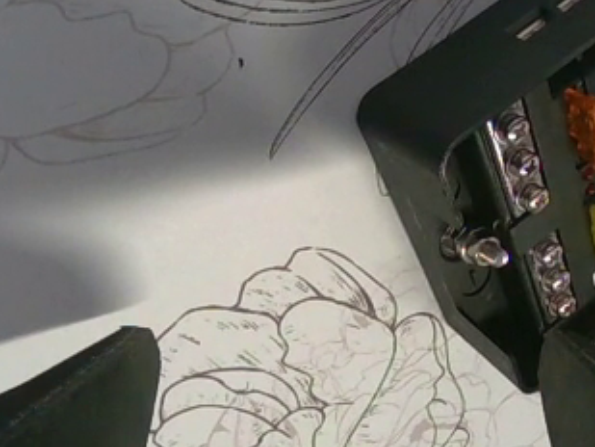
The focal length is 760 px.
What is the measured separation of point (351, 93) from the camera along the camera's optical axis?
0.166 m

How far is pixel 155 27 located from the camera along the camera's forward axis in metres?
0.141

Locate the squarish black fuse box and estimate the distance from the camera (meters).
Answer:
(557, 155), 0.166 meters

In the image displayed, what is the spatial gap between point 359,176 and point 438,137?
0.035m

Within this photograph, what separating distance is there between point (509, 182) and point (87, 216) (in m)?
0.089

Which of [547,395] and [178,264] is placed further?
[178,264]

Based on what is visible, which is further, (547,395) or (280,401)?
(280,401)

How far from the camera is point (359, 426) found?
21.6 cm

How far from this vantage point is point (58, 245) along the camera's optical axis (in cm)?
15.1

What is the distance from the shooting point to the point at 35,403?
4.09 inches

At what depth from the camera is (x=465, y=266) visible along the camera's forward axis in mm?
186

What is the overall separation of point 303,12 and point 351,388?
0.342 feet

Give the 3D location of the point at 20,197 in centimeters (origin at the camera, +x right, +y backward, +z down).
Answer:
(-5.1, -14.3, -0.5)

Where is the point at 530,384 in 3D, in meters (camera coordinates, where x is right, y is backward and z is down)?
(0.060, -0.187, 0.041)

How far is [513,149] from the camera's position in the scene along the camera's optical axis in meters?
0.159

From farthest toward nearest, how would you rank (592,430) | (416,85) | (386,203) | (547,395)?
1. (386,203)
2. (416,85)
3. (547,395)
4. (592,430)

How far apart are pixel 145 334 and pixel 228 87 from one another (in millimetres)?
51

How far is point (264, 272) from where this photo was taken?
0.579 ft
